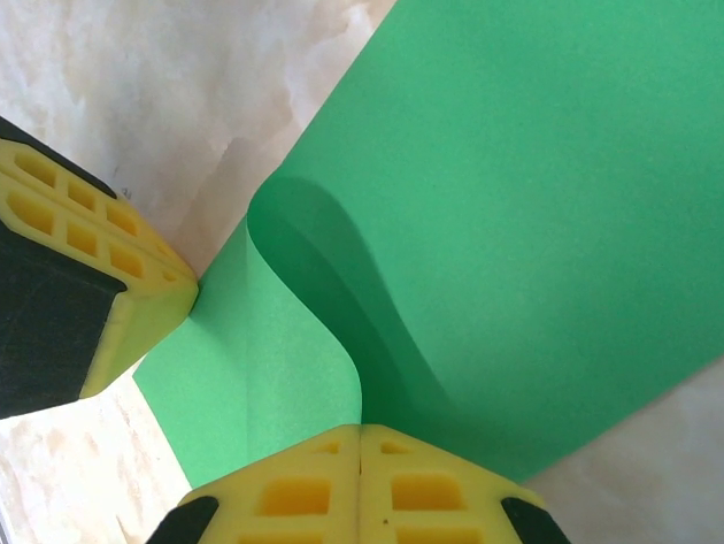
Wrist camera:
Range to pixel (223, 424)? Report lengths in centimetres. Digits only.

13.2

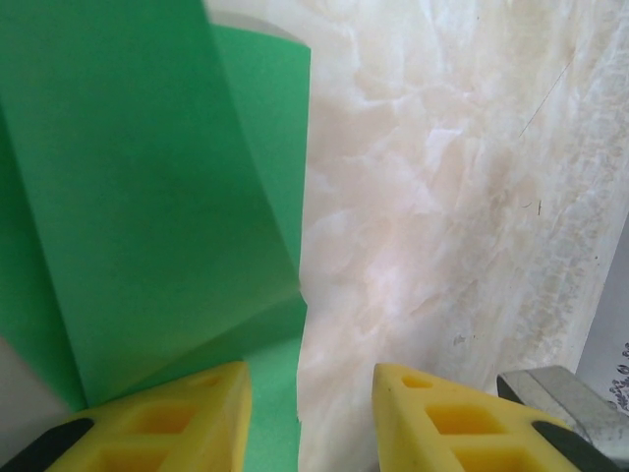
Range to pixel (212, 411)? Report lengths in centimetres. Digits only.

6.7

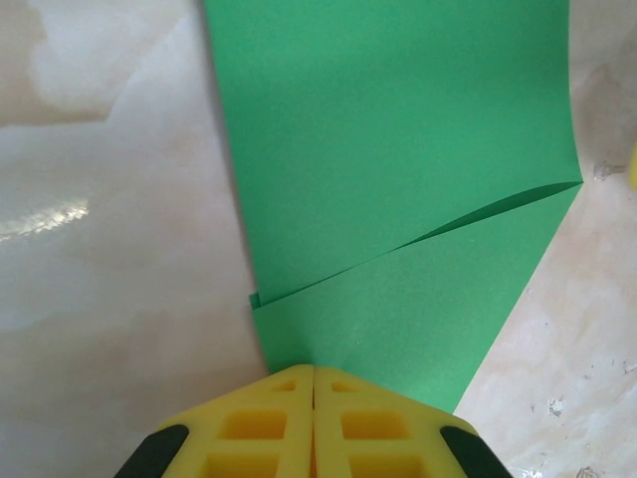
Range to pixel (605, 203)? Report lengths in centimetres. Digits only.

12.3

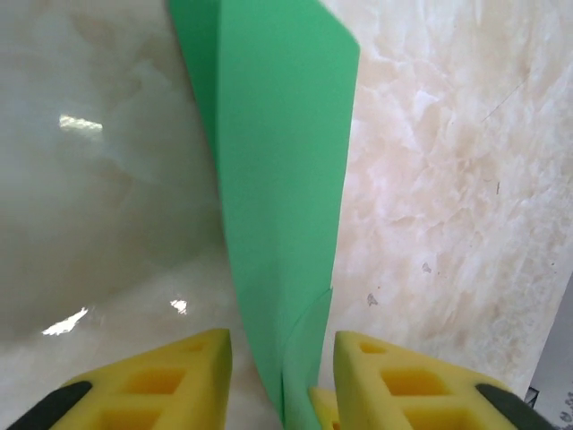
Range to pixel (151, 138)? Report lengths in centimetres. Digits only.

10.1

